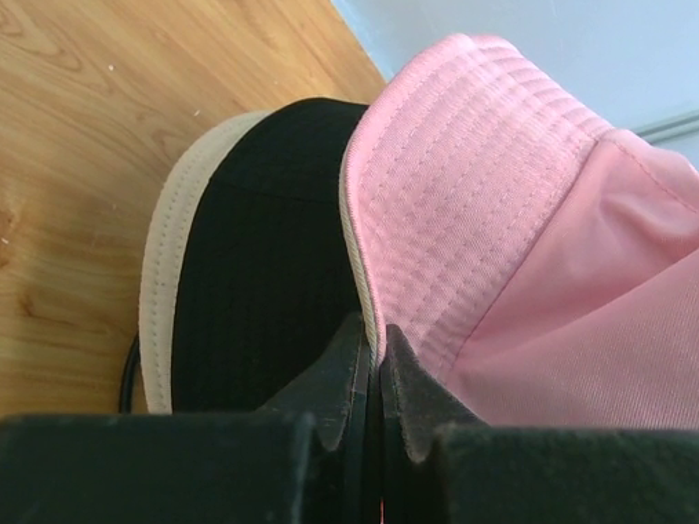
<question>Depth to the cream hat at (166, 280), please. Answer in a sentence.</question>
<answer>It's roughly 16.9 centimetres from the lens.</answer>
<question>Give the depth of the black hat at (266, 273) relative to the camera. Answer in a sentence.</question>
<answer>It's about 16.6 centimetres away.</answer>
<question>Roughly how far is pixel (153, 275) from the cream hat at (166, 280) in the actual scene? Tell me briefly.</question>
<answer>Around 0.5 centimetres.</answer>
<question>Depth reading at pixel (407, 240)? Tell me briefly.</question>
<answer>Around 16.0 centimetres.</answer>
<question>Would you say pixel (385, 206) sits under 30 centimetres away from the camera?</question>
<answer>Yes.</answer>
